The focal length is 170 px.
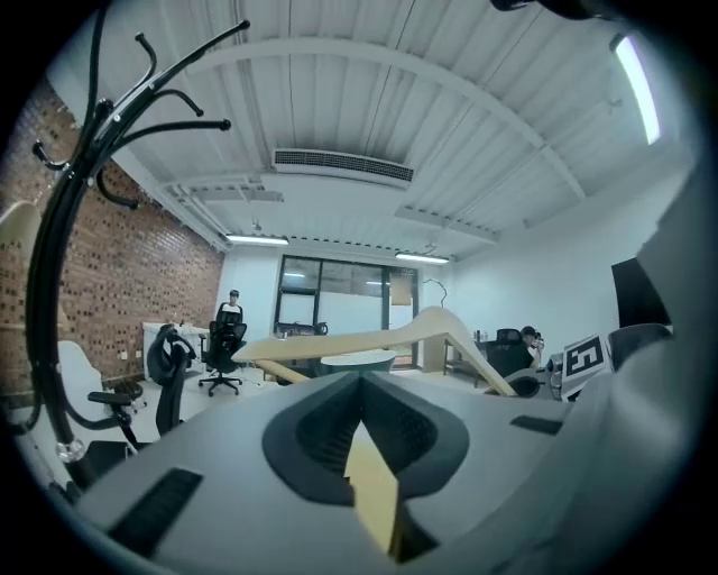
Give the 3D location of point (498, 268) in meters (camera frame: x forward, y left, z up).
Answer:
(3.316, -3.192, 0.266)

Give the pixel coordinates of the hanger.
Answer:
(427, 328)

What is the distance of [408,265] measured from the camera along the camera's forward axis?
525.6 cm

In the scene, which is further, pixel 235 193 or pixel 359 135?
pixel 235 193

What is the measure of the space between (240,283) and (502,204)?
6.153 metres

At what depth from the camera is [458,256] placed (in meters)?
4.808

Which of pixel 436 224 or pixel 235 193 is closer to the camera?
pixel 235 193

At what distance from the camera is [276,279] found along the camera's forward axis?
14.092 feet

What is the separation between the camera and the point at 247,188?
88.66 inches

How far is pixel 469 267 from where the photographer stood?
4.303m

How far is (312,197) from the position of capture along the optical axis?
2.125 metres

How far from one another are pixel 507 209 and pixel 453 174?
1531 mm

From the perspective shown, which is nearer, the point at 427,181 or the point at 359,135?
the point at 359,135

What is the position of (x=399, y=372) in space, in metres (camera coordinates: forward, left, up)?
(4.331, -1.063, -2.579)

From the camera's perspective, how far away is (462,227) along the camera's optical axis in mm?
3117

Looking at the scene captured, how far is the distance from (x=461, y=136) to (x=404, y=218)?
1589 mm

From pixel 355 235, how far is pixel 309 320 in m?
2.584

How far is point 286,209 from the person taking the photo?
2.971 m
